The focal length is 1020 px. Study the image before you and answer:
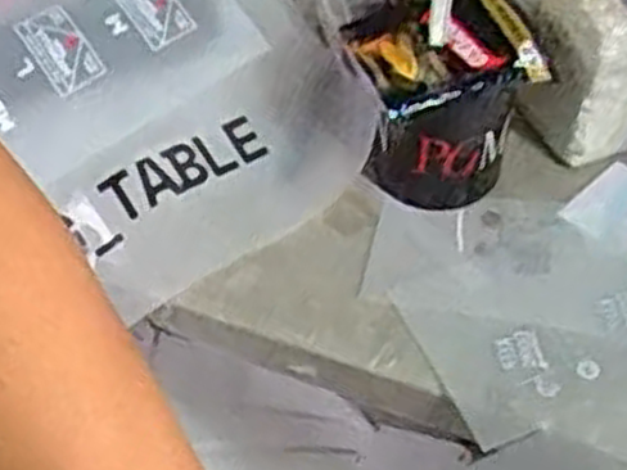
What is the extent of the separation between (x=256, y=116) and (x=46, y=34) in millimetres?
137

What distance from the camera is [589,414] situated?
0.556 m

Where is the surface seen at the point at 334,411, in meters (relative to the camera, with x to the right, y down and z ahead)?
(0.018, 0.149, 0.854)

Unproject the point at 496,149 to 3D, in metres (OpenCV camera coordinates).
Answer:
(0.107, -0.049, 0.621)

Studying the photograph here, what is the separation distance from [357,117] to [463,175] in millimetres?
78

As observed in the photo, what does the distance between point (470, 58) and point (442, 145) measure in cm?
5.1

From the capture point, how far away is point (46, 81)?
60.8cm

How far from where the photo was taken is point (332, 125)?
0.669 m

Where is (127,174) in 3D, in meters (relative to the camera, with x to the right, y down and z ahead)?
(-0.112, -0.036, 0.620)

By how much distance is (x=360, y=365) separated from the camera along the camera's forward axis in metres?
0.580

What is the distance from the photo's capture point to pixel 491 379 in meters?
0.571

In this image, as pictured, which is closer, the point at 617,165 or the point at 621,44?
the point at 621,44

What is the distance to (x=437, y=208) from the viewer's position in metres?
0.658

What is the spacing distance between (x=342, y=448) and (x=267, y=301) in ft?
0.978

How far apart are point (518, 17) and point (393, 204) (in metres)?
0.132

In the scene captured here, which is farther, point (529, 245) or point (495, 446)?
point (529, 245)

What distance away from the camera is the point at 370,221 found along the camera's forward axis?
65.5cm

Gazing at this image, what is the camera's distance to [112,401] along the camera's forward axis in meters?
0.312

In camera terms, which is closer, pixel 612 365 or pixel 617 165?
pixel 612 365

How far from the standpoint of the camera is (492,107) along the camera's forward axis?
596mm

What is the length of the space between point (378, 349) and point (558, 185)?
186 mm
